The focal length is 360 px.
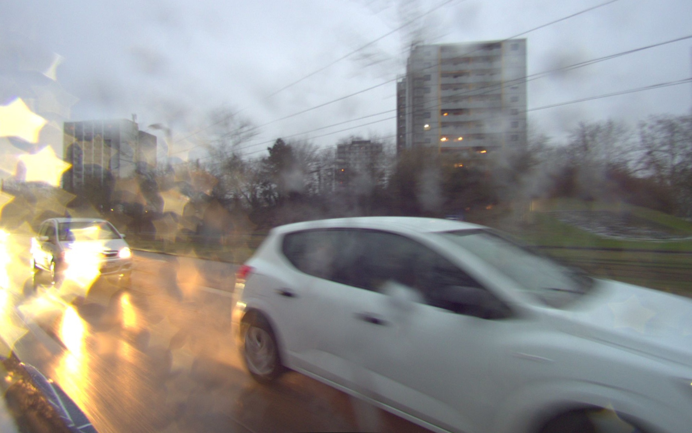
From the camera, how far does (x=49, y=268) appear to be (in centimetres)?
898

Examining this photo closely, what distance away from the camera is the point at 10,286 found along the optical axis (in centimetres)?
867

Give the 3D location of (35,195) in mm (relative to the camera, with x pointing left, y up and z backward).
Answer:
(35268, 2232, -41554)

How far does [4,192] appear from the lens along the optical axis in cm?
5328

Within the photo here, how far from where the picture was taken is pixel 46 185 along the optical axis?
34.3 meters

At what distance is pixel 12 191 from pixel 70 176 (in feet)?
94.8

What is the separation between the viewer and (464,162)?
1780 inches

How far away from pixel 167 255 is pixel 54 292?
736 centimetres

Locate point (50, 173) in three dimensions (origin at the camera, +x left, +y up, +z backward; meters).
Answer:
(28.51, 4.01, -35.31)

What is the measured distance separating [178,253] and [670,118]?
270ft

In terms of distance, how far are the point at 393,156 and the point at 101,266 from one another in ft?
59.4

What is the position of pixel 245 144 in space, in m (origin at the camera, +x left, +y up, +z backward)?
(3.78, 2.74, -14.36)

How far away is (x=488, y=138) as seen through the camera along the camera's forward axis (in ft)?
261

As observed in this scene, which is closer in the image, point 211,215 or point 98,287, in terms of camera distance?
point 98,287

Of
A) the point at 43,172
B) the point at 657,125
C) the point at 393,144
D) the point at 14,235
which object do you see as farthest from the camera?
the point at 657,125

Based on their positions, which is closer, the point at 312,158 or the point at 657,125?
the point at 312,158

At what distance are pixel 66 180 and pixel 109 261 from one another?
32.2 meters

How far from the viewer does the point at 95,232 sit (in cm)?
1137

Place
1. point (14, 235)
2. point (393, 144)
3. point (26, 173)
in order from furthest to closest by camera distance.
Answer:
point (14, 235) → point (26, 173) → point (393, 144)

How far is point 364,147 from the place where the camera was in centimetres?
4221

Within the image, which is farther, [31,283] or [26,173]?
[26,173]

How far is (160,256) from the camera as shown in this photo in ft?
53.6

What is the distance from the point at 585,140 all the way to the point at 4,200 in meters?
96.3
